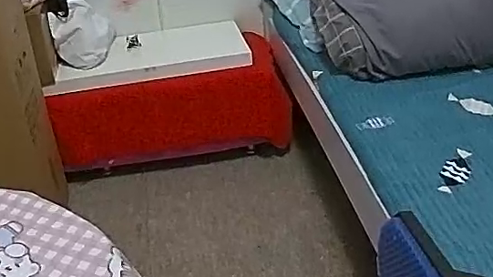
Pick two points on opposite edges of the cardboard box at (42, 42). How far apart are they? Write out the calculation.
Actual span ≈ 23.6 cm
Edges: (34, 9), (52, 83)
Span in pixels = √((52 − 34)² + (83 − 9)²) = 76 px
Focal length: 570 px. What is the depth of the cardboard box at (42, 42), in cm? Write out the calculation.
Depth = focal length × actual span ÷ span in pixels = 570 × 23.6 ÷ 76 = 177.0 cm
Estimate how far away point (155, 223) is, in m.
1.68
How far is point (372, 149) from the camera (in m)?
1.20
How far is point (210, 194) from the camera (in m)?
1.78
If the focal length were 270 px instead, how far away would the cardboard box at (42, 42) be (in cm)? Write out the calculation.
Depth = focal length × actual span ÷ span in pixels = 270 × 23.6 ÷ 76 = 83.8 cm
